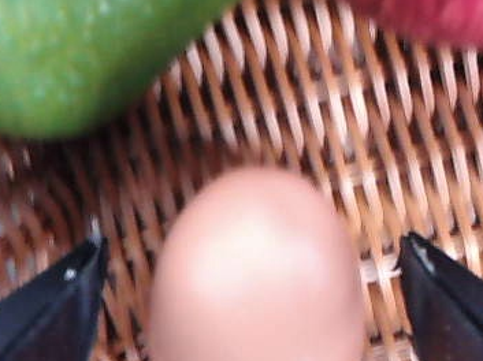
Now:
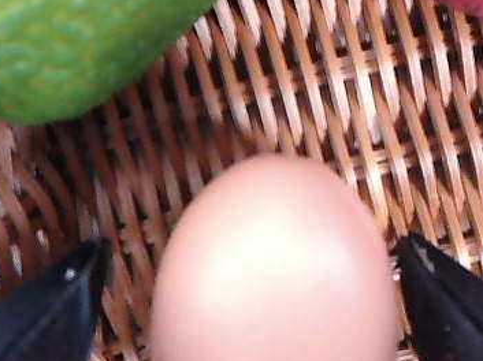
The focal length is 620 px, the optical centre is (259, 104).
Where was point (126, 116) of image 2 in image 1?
[127, 136]
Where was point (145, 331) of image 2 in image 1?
[145, 331]
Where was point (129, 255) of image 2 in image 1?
[130, 261]
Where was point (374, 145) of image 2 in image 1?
[346, 159]
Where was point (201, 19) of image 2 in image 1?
[193, 51]
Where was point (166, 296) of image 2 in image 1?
[161, 289]
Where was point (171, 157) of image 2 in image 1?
[167, 172]
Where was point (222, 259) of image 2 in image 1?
[209, 254]
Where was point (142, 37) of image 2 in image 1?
[140, 66]
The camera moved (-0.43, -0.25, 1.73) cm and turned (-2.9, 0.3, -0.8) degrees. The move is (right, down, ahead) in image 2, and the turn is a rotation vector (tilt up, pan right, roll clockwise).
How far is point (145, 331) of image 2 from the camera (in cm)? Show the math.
Same point in image 1: (145, 331)
Lens distortion: small
Corrected for the turn = (145, 331) rotated by (2.9, -0.3, 0.8) degrees = (141, 295)
Parallax in y = 295 − 331 = -36 px
Pixels from centre = 295 − 104 = 191 px
Depth = (focal length × move down − pixels from centre × move ahead) / parallax = (620 × (-0.25) − 191 × 1.73) / (-36) = (-155 − 330.43) / (-36) = -485.43 / (-36) = 13.5 cm
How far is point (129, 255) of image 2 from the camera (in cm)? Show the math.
Same point in image 1: (130, 261)
Lens distortion: small
Corrected for the turn = (130, 261) rotated by (2.9, -0.3, 0.8) degrees = (126, 226)
Parallax in y = 226 − 255 = -29 px
Pixels from centre = 226 − 104 = 122 px
Depth = (focal length × move down − pixels from centre × move ahead) / parallax = (620 × (-0.25) − 122 × 1.73) / (-29) = (-155 − 211.06) / (-29) = -366.06 / (-29) = 12.6 cm
